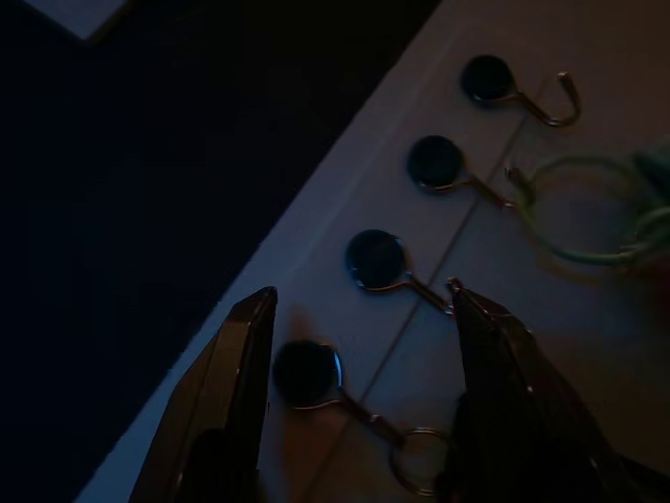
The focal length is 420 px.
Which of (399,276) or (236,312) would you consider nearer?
(236,312)

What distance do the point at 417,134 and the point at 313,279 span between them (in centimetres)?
6.7

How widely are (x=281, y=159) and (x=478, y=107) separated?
0.255 feet

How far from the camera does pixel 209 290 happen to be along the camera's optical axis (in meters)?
0.14

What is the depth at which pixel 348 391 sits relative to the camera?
4.87 inches

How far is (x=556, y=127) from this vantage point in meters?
0.15

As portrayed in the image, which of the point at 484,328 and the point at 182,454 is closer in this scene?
the point at 182,454

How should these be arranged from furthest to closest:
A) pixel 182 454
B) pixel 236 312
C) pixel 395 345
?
1. pixel 395 345
2. pixel 236 312
3. pixel 182 454

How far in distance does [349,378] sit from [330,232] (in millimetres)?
49

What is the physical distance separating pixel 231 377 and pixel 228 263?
7.3 centimetres

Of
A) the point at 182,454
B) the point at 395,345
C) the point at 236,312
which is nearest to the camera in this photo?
the point at 182,454

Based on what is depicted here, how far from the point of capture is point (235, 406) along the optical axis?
0.236 feet

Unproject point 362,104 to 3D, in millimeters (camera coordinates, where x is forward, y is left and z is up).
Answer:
(165, -11, 59)

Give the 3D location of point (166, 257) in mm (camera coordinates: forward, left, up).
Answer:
(145, 59, -1)

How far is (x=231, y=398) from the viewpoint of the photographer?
2.86 inches

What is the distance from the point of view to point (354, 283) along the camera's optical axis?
0.14 metres

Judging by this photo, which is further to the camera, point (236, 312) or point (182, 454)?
point (236, 312)

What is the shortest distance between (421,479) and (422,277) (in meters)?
0.06

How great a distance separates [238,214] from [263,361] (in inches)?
2.78

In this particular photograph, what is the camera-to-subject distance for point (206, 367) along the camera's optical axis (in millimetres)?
78

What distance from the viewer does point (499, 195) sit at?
0.480 feet

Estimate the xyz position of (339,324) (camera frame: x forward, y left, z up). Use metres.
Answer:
(0.132, -0.001, -0.022)

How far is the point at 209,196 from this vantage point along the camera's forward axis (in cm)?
15.3
